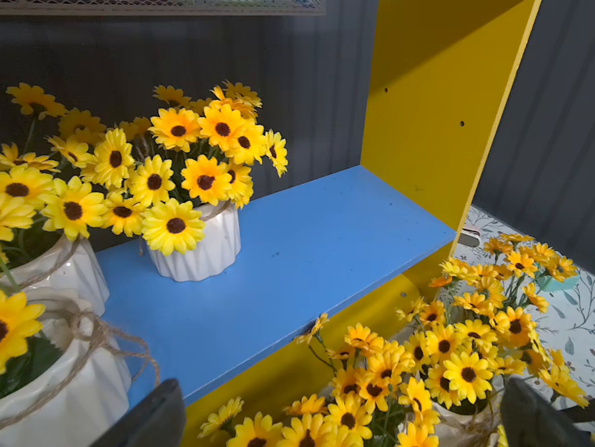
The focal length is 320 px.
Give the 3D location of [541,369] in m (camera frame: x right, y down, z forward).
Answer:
(0.226, 0.127, 0.278)

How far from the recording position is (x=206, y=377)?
10.80 inches

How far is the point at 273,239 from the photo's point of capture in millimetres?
395

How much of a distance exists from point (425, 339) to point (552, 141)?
0.53 m

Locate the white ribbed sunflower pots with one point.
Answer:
(202, 249)

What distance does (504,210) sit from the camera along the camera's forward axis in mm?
714

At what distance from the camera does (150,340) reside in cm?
30.1

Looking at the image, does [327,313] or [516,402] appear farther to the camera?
[327,313]

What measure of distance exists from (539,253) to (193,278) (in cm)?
41.0

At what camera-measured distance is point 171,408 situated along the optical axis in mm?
97

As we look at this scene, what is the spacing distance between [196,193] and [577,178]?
2.274 ft

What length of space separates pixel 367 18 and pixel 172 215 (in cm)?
59.4

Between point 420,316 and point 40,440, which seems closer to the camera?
point 40,440

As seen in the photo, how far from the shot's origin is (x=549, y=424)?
0.224 feet

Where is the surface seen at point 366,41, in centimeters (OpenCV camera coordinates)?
(14.9, -36.1, 65.8)

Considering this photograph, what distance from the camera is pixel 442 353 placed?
0.986 feet

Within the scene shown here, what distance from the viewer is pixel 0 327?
175 millimetres
